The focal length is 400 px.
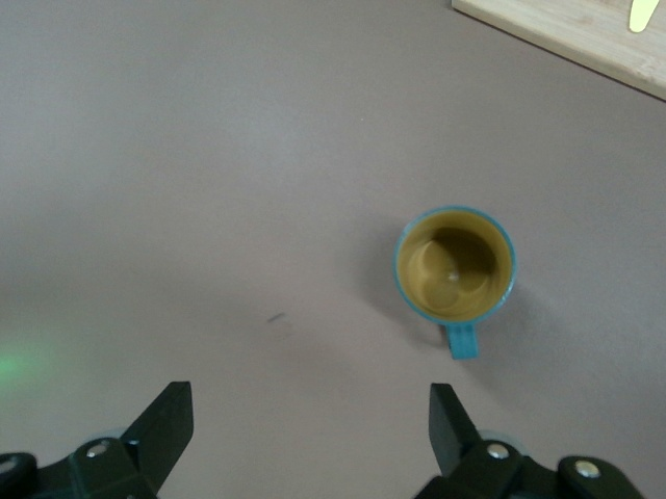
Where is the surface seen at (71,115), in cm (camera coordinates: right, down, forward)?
(-33.6, -17.5, 50.6)

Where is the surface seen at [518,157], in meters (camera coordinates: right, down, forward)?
(0.169, -0.089, 0.371)

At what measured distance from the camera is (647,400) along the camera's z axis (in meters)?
0.320

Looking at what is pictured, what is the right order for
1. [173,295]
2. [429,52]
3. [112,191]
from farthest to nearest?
[112,191]
[173,295]
[429,52]

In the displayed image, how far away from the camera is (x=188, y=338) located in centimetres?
42.2

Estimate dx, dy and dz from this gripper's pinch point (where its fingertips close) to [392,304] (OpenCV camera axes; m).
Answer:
(0.063, -0.015, 0.214)

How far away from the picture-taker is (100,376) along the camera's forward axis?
0.440 m

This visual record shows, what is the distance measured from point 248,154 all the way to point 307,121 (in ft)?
0.242

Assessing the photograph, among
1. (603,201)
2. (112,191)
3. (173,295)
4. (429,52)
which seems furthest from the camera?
(112,191)

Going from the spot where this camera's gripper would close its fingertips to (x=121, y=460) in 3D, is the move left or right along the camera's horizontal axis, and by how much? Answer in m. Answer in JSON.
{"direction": "left", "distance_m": 0.045}

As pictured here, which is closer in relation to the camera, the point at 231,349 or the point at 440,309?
the point at 440,309

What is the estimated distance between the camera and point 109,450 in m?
0.106

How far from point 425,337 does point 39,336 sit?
17.35 inches

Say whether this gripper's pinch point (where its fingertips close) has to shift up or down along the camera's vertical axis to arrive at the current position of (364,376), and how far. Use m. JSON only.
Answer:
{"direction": "down", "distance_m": 0.052}

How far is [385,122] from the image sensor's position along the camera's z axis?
407 millimetres

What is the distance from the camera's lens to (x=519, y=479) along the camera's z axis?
0.097 metres

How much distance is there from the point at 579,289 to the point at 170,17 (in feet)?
1.786

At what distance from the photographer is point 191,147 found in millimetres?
456

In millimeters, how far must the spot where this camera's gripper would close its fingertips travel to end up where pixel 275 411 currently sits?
247

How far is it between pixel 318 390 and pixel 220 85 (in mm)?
352

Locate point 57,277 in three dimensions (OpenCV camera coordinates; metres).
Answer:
(-0.330, 0.027, 0.474)

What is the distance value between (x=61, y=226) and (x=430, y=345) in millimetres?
449

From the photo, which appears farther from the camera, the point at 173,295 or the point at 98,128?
the point at 98,128

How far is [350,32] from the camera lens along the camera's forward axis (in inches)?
16.96

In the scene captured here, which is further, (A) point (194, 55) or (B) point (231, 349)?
(A) point (194, 55)

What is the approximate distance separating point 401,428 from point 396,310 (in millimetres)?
106

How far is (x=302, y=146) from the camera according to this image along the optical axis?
42.5cm
